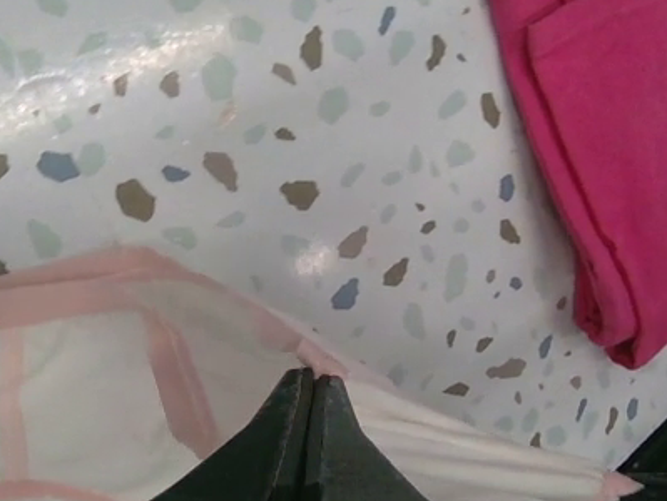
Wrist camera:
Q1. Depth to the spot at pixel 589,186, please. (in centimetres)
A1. Approximately 37.6 cm.

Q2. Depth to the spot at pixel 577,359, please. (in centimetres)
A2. Approximately 41.8 cm.

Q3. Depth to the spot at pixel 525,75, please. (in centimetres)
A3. Approximately 36.5 cm.

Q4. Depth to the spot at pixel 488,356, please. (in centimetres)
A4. Approximately 38.1 cm.

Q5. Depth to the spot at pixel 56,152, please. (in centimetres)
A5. Approximately 26.3 cm.

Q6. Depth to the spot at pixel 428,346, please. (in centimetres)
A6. Approximately 35.8 cm.

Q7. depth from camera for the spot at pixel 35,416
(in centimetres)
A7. Close to 25.8 cm.

